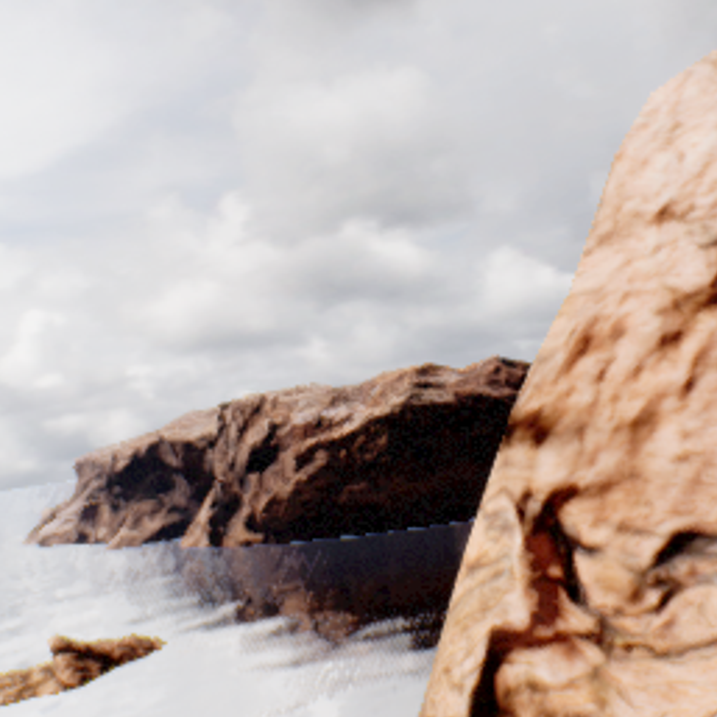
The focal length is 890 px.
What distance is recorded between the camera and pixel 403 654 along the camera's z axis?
47.5 metres

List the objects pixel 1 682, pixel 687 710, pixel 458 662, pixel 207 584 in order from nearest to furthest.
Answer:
pixel 687 710, pixel 458 662, pixel 1 682, pixel 207 584

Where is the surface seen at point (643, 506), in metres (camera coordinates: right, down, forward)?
(11.47, 5.60, 36.42)

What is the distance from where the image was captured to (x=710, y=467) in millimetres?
35133

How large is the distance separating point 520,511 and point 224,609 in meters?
34.0

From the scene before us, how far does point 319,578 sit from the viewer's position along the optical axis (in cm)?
7220

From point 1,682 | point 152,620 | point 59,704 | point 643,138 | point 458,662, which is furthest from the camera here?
point 152,620

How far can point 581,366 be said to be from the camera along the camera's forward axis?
130 ft

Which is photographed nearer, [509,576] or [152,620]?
[509,576]

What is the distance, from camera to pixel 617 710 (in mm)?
29463

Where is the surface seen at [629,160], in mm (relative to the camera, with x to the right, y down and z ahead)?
(13629, -10086, 43046)

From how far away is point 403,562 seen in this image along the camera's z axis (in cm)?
7365

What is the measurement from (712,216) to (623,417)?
993cm

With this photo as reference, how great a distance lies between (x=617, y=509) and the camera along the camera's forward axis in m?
36.9

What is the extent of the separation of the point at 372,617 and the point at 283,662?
8.12 m

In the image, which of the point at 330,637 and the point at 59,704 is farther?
the point at 330,637

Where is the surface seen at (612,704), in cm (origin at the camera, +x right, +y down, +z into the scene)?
(808, 1054, 2963)

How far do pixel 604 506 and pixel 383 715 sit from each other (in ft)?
40.6

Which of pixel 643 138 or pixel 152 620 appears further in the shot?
pixel 152 620

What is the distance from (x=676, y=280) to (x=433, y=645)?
22.4 metres

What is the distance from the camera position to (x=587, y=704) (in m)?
29.6

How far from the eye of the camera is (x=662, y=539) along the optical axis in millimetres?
35591

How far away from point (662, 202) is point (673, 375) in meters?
8.90
